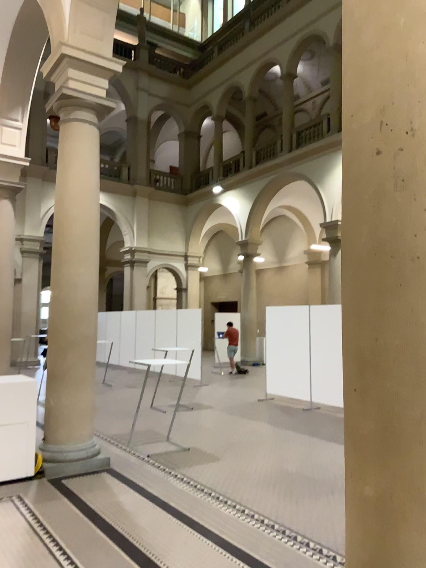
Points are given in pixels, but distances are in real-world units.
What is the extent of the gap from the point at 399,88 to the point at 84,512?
3.76 m

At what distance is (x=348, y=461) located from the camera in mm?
1932

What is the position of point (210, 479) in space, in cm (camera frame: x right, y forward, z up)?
(-1, 466, -198)

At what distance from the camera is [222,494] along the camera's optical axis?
168 inches

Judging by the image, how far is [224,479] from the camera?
4652 millimetres

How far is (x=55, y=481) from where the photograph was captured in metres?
4.55

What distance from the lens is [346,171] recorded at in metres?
2.05

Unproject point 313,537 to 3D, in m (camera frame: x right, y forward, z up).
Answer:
(0.74, 3.51, -1.91)

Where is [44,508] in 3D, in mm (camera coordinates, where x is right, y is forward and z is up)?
(-1388, 3928, -1906)

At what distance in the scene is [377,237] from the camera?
1894 millimetres

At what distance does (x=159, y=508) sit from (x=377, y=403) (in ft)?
9.19

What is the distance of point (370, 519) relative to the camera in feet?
6.00

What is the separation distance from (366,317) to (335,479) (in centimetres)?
335

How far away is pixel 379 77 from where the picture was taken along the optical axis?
193 centimetres

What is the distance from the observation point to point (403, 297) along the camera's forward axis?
1.76m
